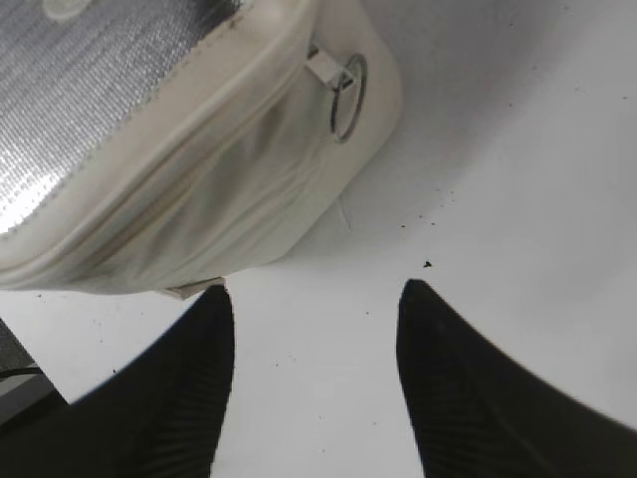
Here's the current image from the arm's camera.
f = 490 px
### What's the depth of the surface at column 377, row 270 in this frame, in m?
That's 0.239 m.

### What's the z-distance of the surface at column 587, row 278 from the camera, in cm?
Around 21.1 cm.

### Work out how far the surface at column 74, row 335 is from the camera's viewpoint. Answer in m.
The camera is 0.296 m from the surface at column 74, row 335.

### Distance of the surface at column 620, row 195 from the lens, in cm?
Around 20.9 cm.

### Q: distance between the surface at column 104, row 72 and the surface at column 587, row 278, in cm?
Somewhere around 20.0 cm.

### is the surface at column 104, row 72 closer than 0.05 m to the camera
No

